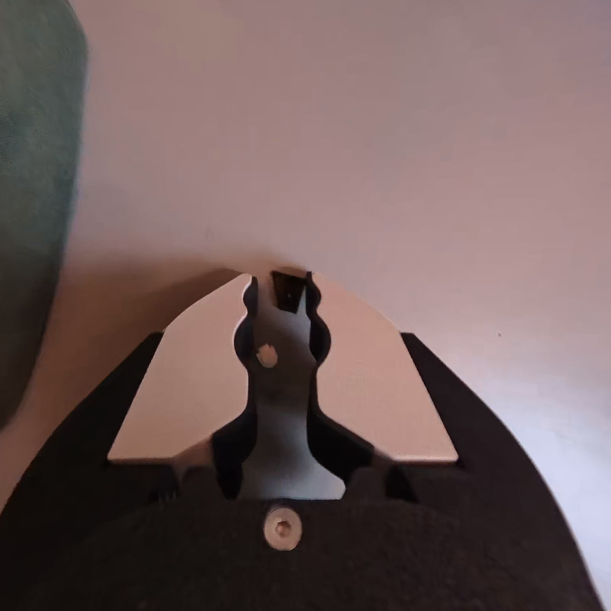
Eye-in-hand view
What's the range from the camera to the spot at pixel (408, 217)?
approx. 5.9 inches
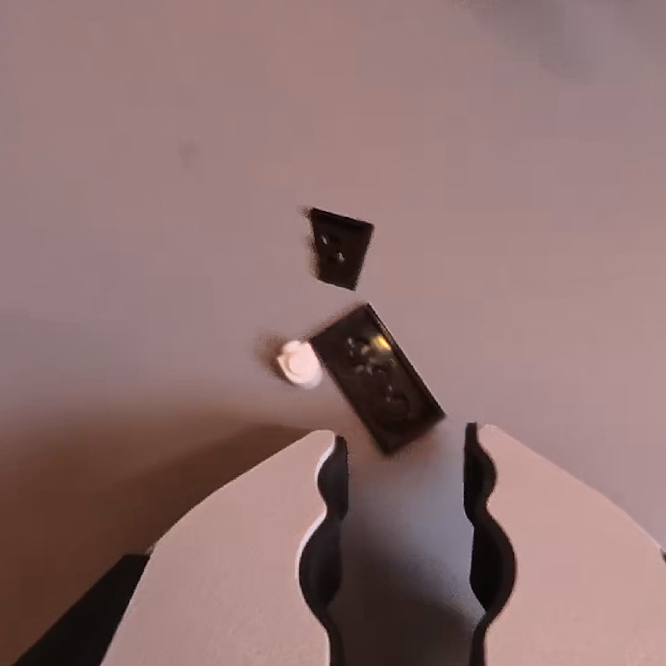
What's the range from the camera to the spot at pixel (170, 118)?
approx. 7.4 inches
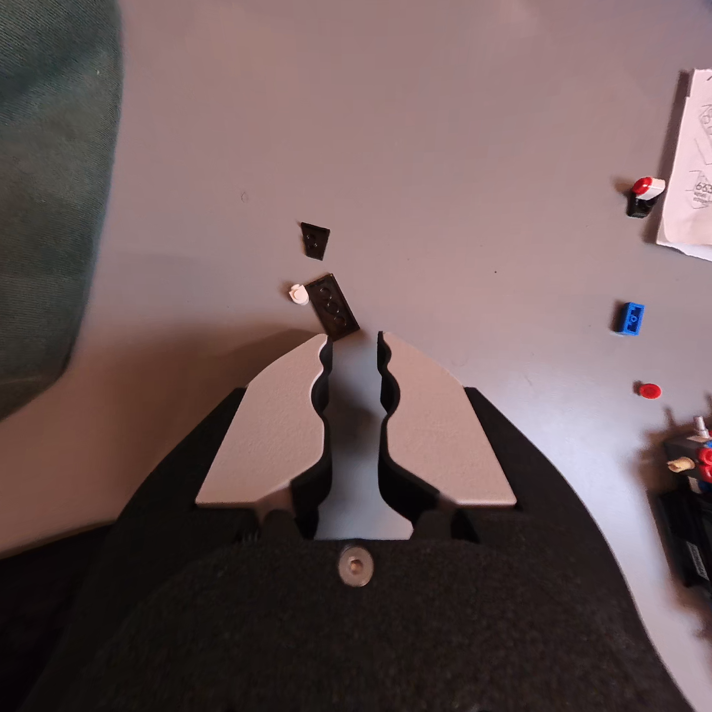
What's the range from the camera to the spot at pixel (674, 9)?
approx. 6.4 inches
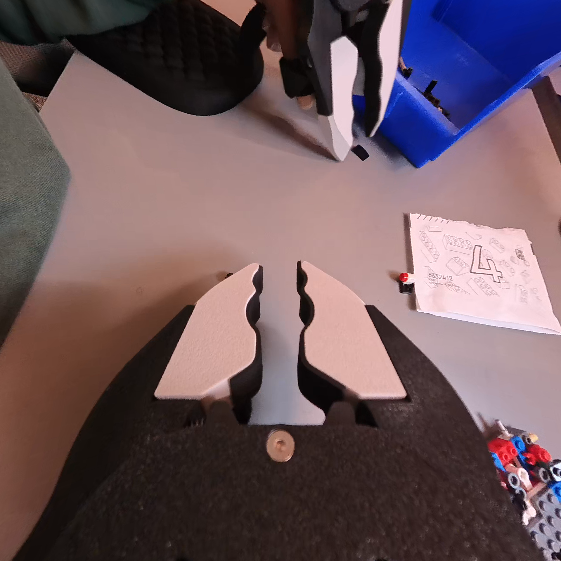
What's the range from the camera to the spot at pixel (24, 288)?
approx. 5.8 inches
